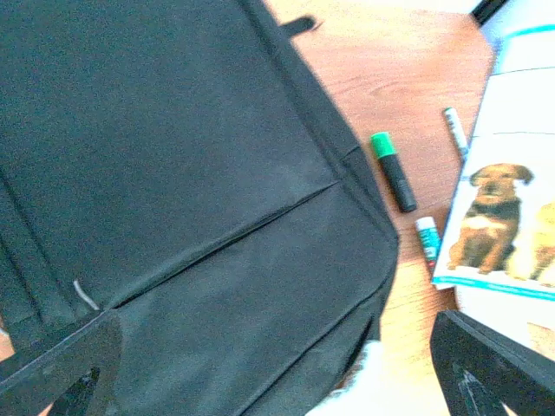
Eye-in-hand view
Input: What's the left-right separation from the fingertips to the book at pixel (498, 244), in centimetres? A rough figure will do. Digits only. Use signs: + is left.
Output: -17
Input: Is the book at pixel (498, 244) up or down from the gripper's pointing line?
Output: down
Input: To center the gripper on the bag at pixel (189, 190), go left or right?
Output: left
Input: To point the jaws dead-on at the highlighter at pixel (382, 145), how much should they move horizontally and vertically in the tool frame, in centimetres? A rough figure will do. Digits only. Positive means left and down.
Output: -13, 3
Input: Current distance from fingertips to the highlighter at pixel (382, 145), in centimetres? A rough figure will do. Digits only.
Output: 37
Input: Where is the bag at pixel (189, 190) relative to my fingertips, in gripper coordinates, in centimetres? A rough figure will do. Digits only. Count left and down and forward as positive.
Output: 7, 3, 18
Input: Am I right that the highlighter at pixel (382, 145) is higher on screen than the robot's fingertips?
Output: yes
